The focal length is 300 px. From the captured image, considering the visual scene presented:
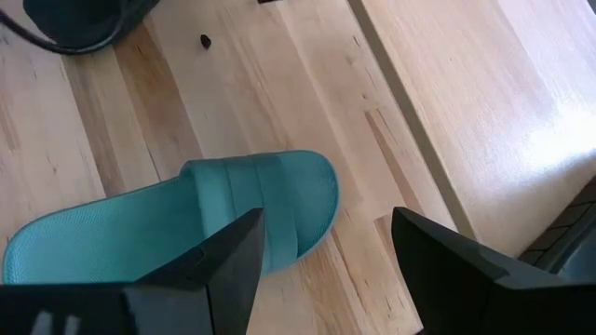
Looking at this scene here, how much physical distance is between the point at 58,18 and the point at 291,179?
0.821ft

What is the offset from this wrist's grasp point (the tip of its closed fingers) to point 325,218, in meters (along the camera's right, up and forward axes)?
(0.010, -0.027, 0.169)

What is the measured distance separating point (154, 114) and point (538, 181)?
1.026 feet

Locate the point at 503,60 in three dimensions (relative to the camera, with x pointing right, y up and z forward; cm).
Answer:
(13.7, 7.4, 20.4)

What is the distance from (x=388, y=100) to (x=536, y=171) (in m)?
0.19

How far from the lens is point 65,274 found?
0.22 metres

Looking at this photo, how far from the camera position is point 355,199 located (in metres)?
0.32

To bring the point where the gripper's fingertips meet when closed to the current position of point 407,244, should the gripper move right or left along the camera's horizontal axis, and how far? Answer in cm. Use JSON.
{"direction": "right", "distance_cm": 2.1}

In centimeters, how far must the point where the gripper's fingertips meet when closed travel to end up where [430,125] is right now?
10.2

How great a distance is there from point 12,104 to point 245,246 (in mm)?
309

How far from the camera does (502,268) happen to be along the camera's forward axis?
0.202 ft

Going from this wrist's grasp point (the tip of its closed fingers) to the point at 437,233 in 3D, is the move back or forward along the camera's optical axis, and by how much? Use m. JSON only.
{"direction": "back", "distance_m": 0.028}

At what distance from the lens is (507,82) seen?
20.1cm

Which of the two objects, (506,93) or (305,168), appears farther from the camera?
(305,168)

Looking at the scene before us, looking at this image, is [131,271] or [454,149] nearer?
[454,149]

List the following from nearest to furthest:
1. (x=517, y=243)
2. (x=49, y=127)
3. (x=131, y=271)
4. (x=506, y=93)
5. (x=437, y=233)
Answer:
(x=437, y=233), (x=517, y=243), (x=506, y=93), (x=131, y=271), (x=49, y=127)

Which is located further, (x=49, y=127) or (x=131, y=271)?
(x=49, y=127)

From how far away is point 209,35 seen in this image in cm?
31.9

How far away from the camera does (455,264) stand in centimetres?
6.8

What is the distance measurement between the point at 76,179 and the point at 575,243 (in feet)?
1.16

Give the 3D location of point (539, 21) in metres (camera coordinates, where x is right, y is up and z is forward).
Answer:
(0.177, 0.110, 0.223)

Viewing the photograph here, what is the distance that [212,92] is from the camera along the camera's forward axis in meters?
0.30

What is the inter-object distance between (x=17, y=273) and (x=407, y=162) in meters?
0.36

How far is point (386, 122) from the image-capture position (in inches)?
13.66

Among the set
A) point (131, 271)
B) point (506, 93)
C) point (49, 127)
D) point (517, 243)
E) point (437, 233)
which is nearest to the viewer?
point (437, 233)

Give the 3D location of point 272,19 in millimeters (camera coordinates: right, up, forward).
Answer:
(-35, 171, 342)

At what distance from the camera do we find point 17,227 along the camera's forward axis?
23.9 cm
